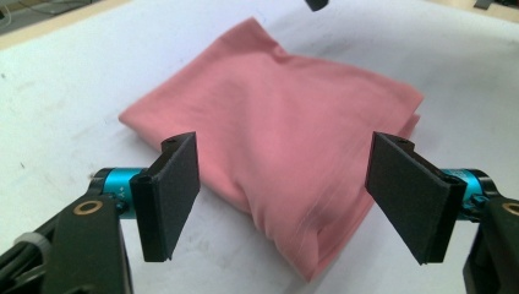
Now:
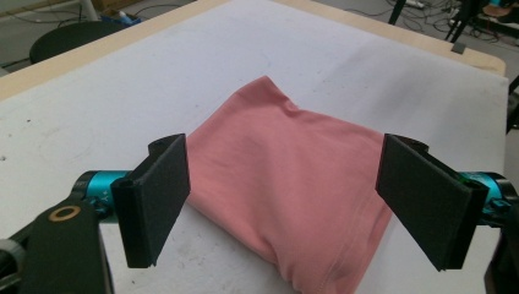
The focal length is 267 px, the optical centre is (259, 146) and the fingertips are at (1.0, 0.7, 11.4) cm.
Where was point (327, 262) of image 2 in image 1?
[305, 205]
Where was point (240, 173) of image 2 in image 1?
[217, 118]
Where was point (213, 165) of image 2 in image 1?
[189, 112]
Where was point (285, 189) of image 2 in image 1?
[264, 131]
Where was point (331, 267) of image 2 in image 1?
[310, 210]
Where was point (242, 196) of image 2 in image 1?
[219, 143]
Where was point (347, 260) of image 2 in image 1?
[331, 203]
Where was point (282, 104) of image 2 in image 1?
[270, 50]
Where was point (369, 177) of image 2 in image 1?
[366, 119]
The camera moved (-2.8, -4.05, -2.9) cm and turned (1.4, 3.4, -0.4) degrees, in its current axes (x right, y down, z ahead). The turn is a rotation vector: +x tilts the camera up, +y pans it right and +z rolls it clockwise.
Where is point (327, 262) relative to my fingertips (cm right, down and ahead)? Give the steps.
In image 1: (305, 205)
Lens distortion: small
Corrected for the turn = (305, 205) rotated by (-1.4, -3.4, 0.4) degrees = (289, 212)
Parallax in y = 212 - 262 = -50 px
Pixels from centre = 212 - 146 = 66 px
Depth = (focal length · move down - pixels from centre · move ahead) / parallax = (267 · (-4.05) - 66 · (-2.9)) / (-50) = (-1081.35 - (-191.4)) / (-50) = -889.95 / (-50) = 17.8 cm
Right of the camera = (x - centre x) · depth / focal length = (327 - 259) · 17.8 / 267 = 4.5 cm
Down from the camera = (y - centre y) · depth / focal length = (262 - 146) · 17.8 / 267 = 7.7 cm
From the fingertips = (right, down, depth) - fingertips = (4.5, 7.7, 17.8) - (1.0, 0.7, 11.4) = (3.5, 7.0, 6.4) cm
Is that point where the fingertips would close? no
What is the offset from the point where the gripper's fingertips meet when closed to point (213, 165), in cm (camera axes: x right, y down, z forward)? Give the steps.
In image 1: (189, 112)
Lens distortion: small
Corrected for the turn = (189, 112) rotated by (-1.4, -3.4, 0.4) degrees = (172, 118)
Parallax in y = 118 - 165 = -47 px
Pixels from centre = 118 - 146 = -28 px
Depth = (focal length · move down - pixels from centre · move ahead) / parallax = (267 · (-4.05) - (-28) · (-2.9)) / (-47) = (-1081.35 - 81.2) / (-47) = -1162.55 / (-47) = 24.7 cm
Right of the camera = (x - centre x) · depth / focal length = (213 - 259) · 24.7 / 267 = -4.3 cm
Down from the camera = (y - centre y) · depth / focal length = (165 - 146) · 24.7 / 267 = 1.8 cm
From the fingertips = (right, down, depth) - fingertips = (-4.3, 1.8, 24.7) - (1.0, 0.7, 11.4) = (-5.3, 1.1, 13.3) cm
Is that point where the fingertips would close? no
